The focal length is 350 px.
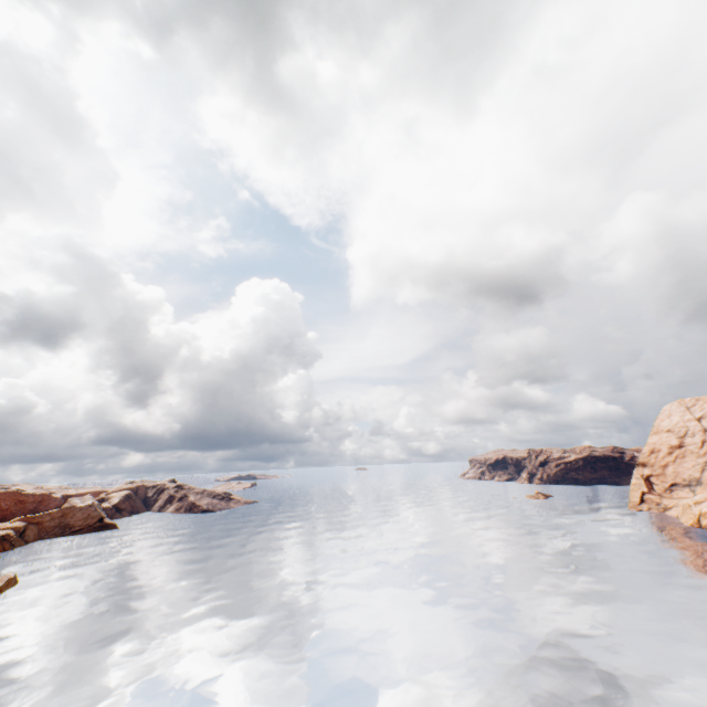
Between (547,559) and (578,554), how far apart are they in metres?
6.31

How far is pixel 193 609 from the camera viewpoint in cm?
4247

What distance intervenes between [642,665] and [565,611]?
392 inches

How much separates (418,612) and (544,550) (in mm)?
32211

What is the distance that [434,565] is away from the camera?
54500 mm

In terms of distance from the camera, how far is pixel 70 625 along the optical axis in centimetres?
3966

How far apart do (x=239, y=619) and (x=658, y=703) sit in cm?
3709

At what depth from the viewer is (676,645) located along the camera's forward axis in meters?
30.3

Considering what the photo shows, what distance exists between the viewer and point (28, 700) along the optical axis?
89.0 feet

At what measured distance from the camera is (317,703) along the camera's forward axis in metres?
25.4

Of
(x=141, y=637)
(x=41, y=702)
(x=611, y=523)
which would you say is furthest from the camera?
(x=611, y=523)

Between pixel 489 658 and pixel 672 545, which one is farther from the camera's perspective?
pixel 672 545

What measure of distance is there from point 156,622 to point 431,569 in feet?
118

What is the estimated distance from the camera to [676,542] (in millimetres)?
59719

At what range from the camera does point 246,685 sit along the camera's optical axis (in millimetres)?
27781

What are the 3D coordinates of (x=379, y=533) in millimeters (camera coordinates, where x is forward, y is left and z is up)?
(77625, -5701, -39419)

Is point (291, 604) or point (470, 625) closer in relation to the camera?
point (470, 625)

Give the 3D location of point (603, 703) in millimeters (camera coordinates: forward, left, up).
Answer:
(24062, -17032, -23799)

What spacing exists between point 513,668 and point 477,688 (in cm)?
421

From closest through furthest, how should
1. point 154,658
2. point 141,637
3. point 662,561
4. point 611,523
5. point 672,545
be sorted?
point 154,658 < point 141,637 < point 662,561 < point 672,545 < point 611,523

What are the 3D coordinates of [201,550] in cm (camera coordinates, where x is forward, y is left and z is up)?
(6975, 2997, -3891)

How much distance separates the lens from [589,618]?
117ft

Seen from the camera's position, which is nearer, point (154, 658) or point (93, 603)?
point (154, 658)
